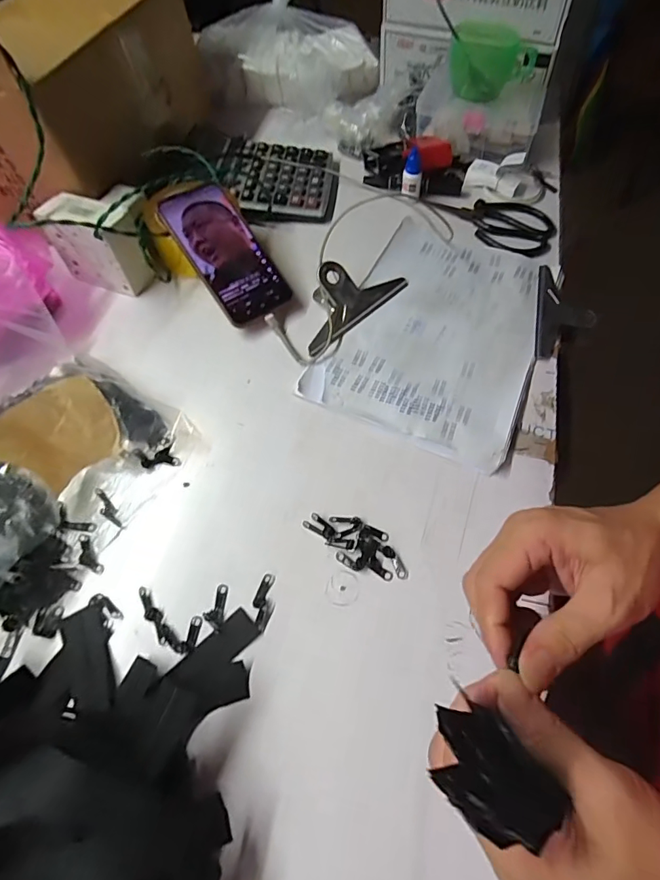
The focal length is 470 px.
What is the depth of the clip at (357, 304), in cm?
51.7
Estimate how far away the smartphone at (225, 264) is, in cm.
50.8
